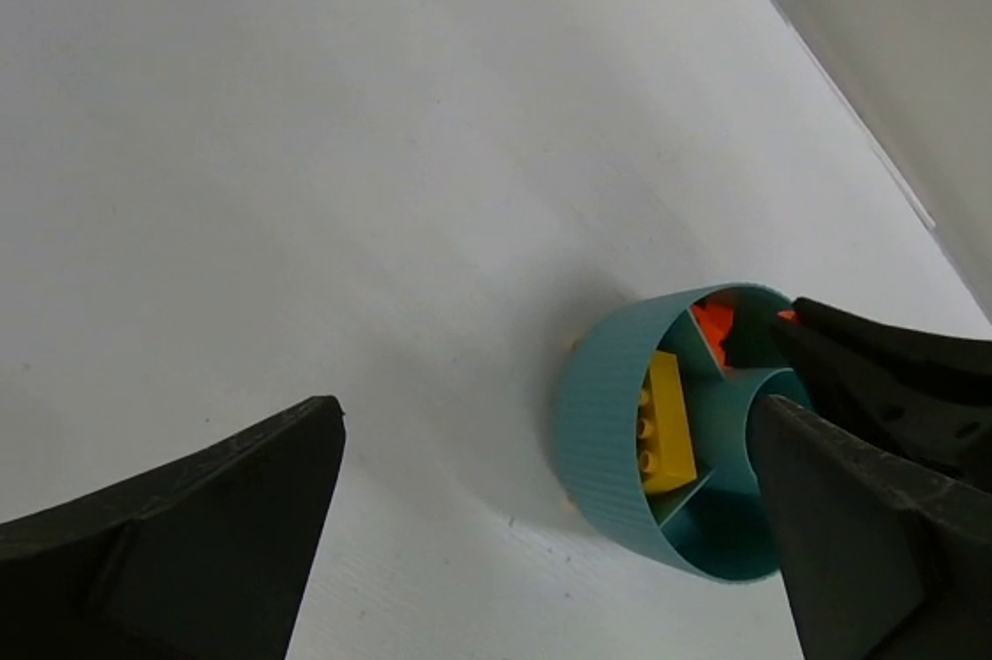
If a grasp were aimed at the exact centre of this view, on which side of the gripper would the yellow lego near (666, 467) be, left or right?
Right.
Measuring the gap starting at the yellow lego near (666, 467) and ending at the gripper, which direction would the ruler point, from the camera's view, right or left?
Left.
